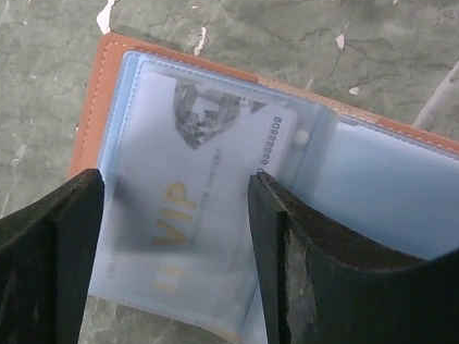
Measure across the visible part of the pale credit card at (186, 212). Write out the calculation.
True size ~ 9.4 cm
Opposite edges: (163, 314), (217, 82)
Apparent size = sqrt((217 - 163)**2 + (314 - 82)**2) = 238 px
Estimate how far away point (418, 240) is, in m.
0.144
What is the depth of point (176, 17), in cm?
15.4
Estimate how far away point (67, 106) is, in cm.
16.8
